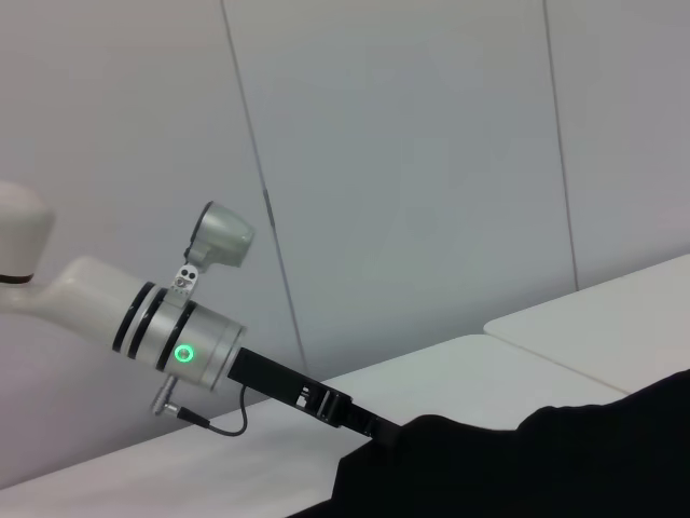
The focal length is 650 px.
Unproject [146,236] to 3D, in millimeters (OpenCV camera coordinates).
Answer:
(-227, -27, 726)

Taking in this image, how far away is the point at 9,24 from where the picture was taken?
646mm

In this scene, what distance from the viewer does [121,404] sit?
0.73 meters

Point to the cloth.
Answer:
[518, 465]

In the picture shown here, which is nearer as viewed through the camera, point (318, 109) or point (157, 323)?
point (157, 323)

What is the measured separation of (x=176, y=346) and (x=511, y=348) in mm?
422

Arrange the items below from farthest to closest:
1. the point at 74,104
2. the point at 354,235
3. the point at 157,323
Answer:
the point at 354,235 → the point at 74,104 → the point at 157,323

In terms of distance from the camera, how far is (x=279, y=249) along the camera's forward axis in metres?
0.78

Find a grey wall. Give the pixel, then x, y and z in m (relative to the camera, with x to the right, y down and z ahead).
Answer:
(410,162), at (0.073, -0.122, 0.808)

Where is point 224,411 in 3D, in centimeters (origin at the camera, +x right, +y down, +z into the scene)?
(-14.7, 17.4, 76.0)

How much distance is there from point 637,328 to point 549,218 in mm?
213

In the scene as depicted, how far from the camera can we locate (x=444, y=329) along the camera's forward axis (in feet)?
2.86

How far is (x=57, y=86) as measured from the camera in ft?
2.20

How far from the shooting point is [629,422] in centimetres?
52.7

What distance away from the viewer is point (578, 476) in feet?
1.55

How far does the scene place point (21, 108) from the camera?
663mm

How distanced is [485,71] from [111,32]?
435 mm

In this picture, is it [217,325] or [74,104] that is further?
[74,104]
